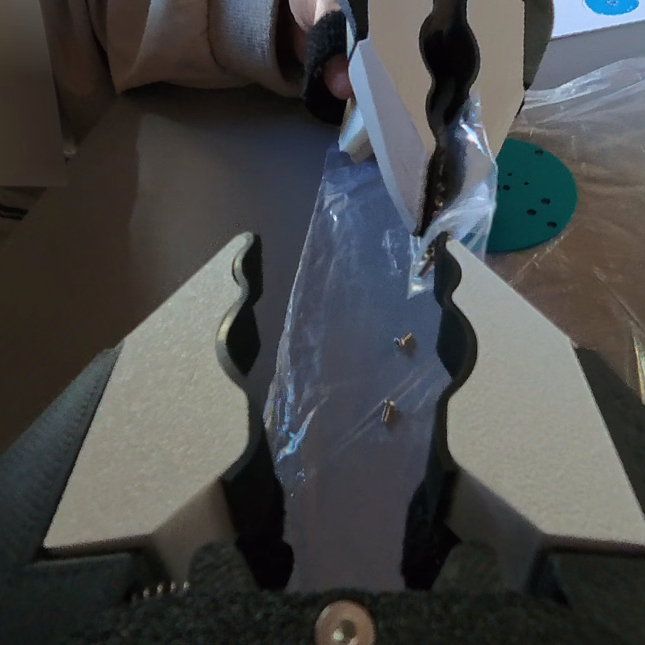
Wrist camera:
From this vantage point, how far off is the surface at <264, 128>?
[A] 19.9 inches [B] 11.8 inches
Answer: B
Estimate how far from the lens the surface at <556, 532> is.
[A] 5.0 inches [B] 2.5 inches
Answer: B
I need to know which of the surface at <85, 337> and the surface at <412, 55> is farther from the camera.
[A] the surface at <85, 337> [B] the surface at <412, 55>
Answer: A
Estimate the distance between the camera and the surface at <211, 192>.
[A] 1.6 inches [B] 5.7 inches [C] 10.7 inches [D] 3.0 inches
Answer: C
